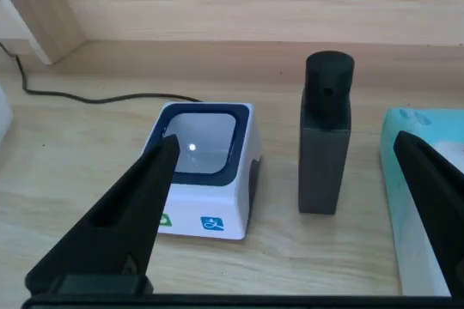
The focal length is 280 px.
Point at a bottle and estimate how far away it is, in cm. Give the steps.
Pixel: (325, 118)
Edges: (301, 131), (350, 134)
Size in pixels = sqrt((350 - 301)**2 + (134 - 131)**2) = 49 px
Real size ~ 3.4 cm
Depth = focal length * real size / size in pixels = 280 * 3.4 / 49 = 19.4 cm
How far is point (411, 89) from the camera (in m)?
0.429
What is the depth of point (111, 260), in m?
0.066
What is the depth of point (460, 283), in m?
0.079
